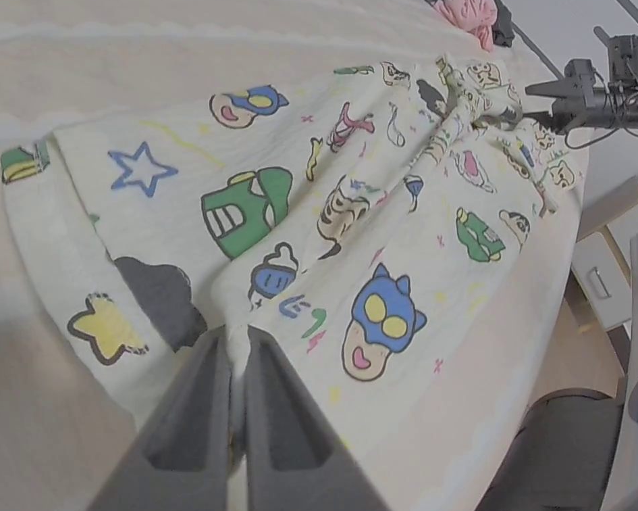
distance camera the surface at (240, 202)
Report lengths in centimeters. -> 14.2 centimeters.
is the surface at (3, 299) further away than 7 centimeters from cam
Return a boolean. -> True
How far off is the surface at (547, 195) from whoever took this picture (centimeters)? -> 35.3 centimeters.
